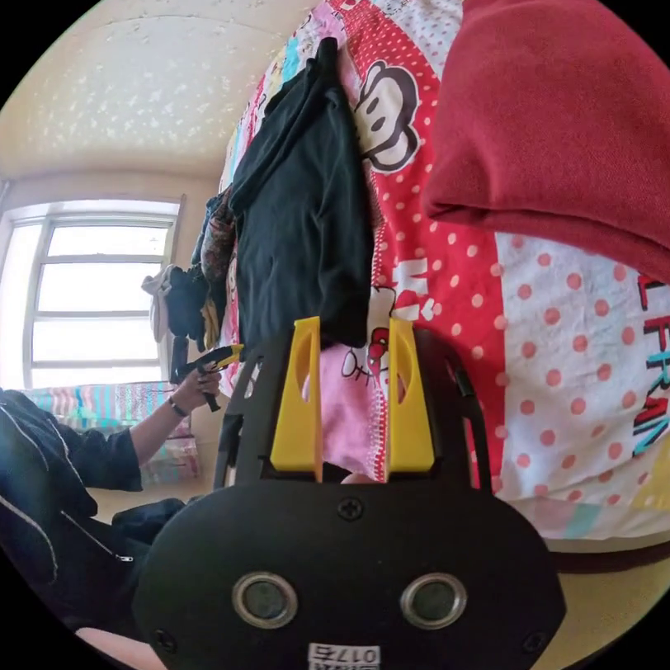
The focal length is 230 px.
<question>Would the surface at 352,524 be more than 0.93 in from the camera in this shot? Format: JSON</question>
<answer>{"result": true}</answer>
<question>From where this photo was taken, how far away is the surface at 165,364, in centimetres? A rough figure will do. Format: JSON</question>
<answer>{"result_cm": 144}</answer>
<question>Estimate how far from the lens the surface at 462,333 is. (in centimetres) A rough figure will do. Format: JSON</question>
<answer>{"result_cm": 13}</answer>
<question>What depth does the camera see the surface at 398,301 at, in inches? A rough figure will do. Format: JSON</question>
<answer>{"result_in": 7}</answer>
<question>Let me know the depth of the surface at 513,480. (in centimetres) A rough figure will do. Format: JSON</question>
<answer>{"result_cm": 9}</answer>
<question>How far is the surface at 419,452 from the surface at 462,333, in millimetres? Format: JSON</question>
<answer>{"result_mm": 91}</answer>
